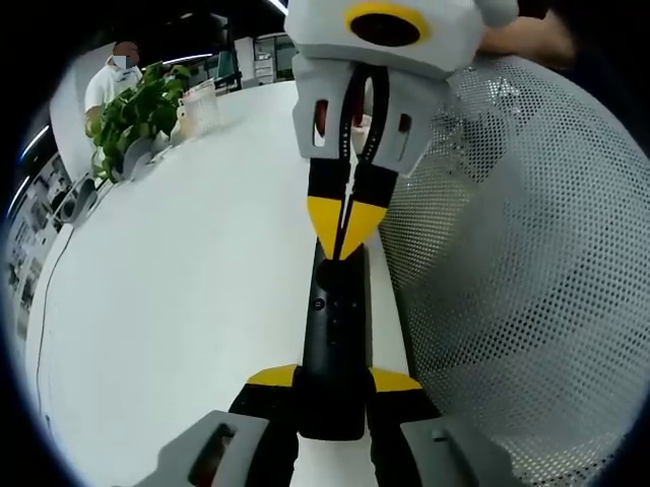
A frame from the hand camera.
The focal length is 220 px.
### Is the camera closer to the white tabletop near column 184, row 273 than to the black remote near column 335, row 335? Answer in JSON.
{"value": false}

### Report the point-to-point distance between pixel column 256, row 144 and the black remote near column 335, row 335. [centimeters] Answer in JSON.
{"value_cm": 34.4}

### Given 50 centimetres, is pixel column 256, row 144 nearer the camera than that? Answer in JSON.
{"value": true}

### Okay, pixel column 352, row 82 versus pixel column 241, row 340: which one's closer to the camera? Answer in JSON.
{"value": "pixel column 352, row 82"}

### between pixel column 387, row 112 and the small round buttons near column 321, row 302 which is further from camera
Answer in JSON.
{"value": "small round buttons near column 321, row 302"}

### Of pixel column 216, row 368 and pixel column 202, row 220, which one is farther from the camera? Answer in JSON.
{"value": "pixel column 202, row 220"}

